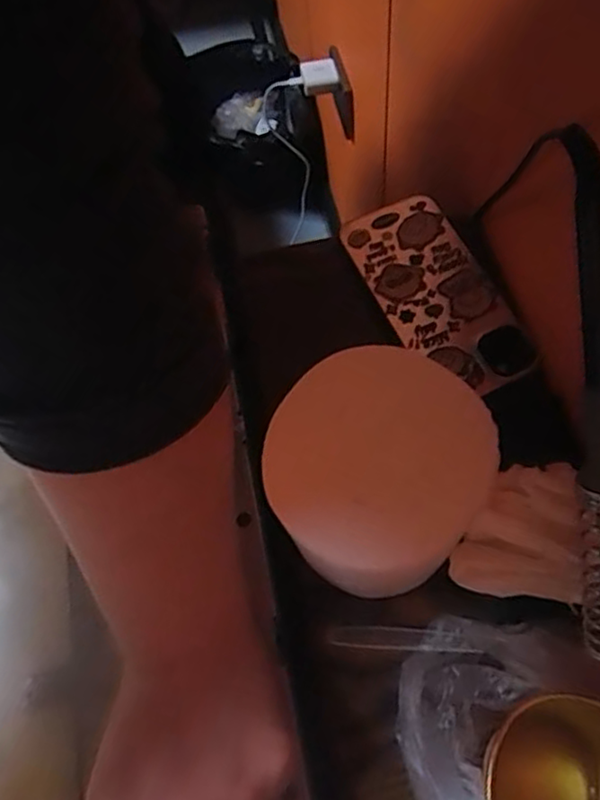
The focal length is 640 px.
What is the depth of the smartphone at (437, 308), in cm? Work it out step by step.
Edge pixels: (380, 208), (496, 389)
Actual size across the view ≈ 13.4 cm
Size in the image = √((496 − 380)² + (389 − 208)²) = 215 px
Distance = focal length × actual size ÷ size in the image = 640 × 13.4 ÷ 215 = 39.9 cm
